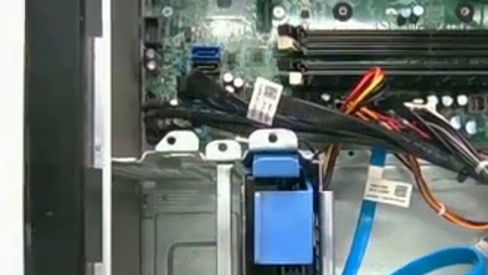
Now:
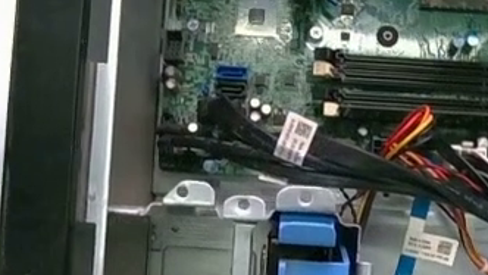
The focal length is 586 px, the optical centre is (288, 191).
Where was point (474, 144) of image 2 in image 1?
[423, 101]
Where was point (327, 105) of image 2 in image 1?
[291, 75]
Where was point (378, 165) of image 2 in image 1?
[337, 119]
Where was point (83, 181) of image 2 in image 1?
[89, 131]
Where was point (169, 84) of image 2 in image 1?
[150, 66]
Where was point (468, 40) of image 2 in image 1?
[414, 10]
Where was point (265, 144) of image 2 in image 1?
[238, 109]
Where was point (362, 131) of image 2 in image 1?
[325, 97]
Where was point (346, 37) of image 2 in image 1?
[305, 14]
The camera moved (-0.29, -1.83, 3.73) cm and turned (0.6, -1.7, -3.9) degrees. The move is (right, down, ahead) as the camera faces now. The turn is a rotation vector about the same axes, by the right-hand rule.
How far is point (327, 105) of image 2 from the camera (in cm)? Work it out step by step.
Same point in image 1: (291, 75)
Lens distortion: small
Corrected for the turn = (291, 75) rotated by (-0.6, 1.7, 3.9) degrees = (316, 82)
Disparity in y = 82 - 105 = -23 px
Pixels from centre = 82 - 191 = -109 px
Depth = (focal length * move down - pixels from centre * move ahead) / disparity = (586 * (-1.83) - (-109) * 3.73) / (-23) = (-1072.38 - (-406.57)) / (-23) = -665.81 / (-23) = 28.9 cm
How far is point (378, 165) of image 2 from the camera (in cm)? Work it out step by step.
Same point in image 1: (337, 119)
Lens distortion: small
Corrected for the turn = (337, 119) rotated by (-0.6, 1.7, 3.9) degrees = (359, 129)
Disparity in y = 129 - 165 = -36 px
Pixels from centre = 129 - 191 = -62 px
Depth = (focal length * move down - pixels from centre * move ahead) / disparity = (586 * (-1.83) - (-62) * 3.73) / (-36) = (-1072.38 - (-231.26)) / (-36) = -841.12 / (-36) = 23.4 cm
